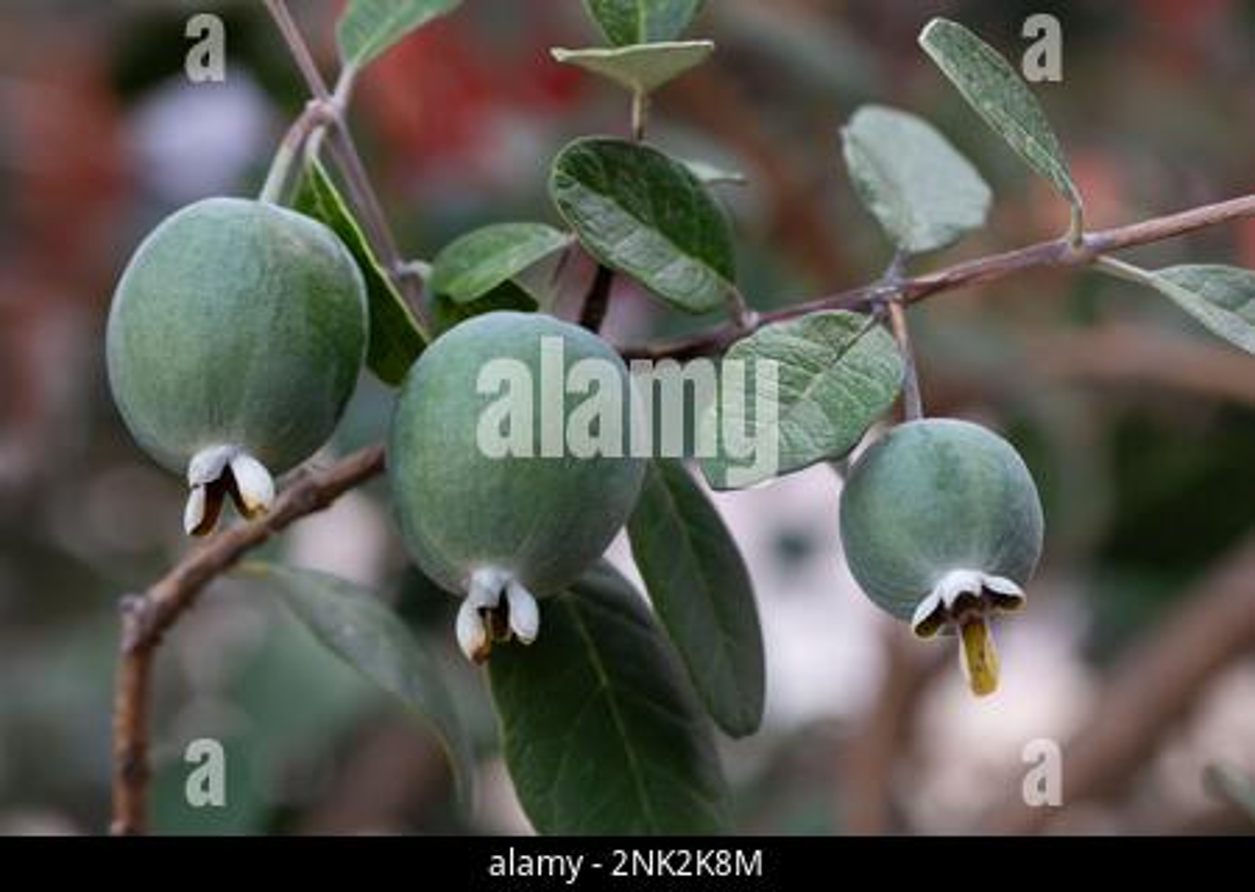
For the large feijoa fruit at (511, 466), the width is 4 centimeters.
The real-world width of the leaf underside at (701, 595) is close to 2 centimeters.
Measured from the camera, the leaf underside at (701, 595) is 59 centimeters away.
